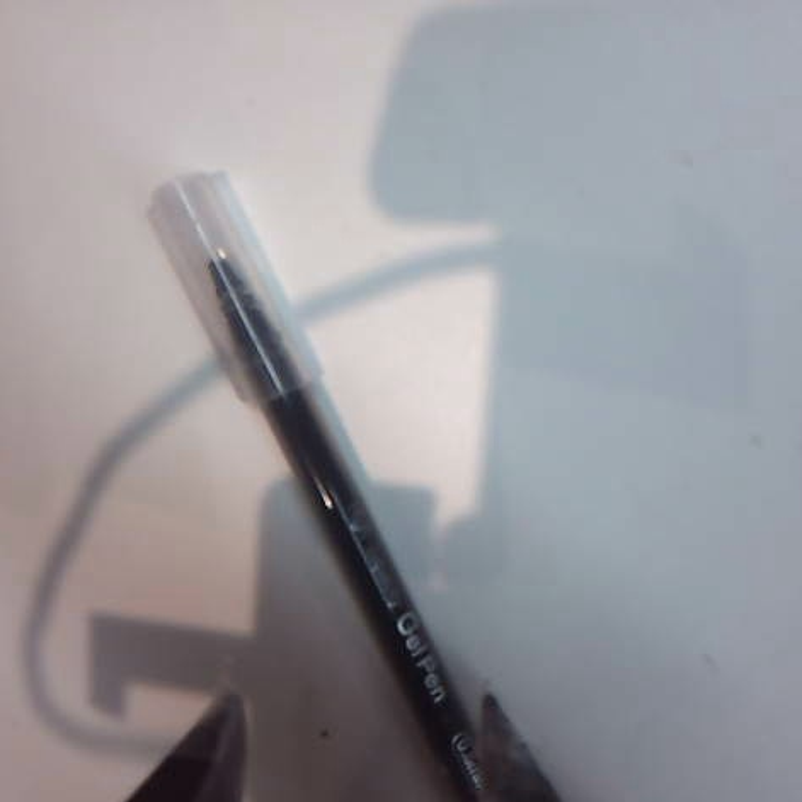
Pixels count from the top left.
Operator: How far across, left or right, is the pen from the jaws, in cm?
Robot: Best guess: 1.8 centimetres to the left.
Operator: From the tips of the fingers, how far forward along the approach axis is the pen, in cm?
Robot: The pen: 4.6 centimetres.
